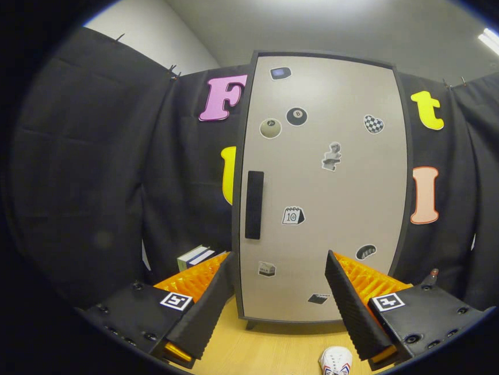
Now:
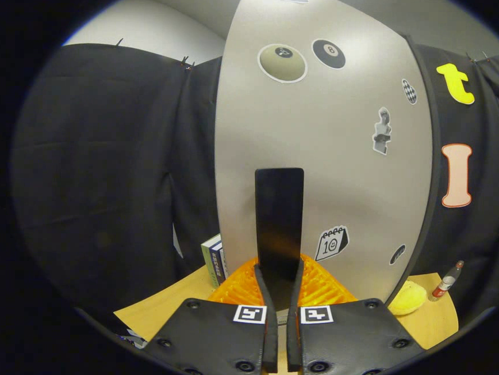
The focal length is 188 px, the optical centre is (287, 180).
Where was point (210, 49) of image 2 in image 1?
[193, 62]
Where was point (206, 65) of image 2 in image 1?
[190, 78]
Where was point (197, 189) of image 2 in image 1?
[169, 201]
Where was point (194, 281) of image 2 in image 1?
hidden
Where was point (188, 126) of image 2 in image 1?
[166, 137]
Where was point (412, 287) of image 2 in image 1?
hidden
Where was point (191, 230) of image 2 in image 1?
[161, 245]
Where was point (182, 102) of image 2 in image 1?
[162, 113]
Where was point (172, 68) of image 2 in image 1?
[159, 75]
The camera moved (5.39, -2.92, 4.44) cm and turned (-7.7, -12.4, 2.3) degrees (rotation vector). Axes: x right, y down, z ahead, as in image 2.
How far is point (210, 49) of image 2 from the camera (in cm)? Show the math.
In image 1: (193, 62)
Lens distortion: too large to triangulate
Depth by eye ≈ 132.6 cm
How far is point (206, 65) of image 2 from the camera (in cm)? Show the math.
In image 1: (190, 78)
Lens distortion: too large to triangulate
Depth by eye ≈ 82.7 cm
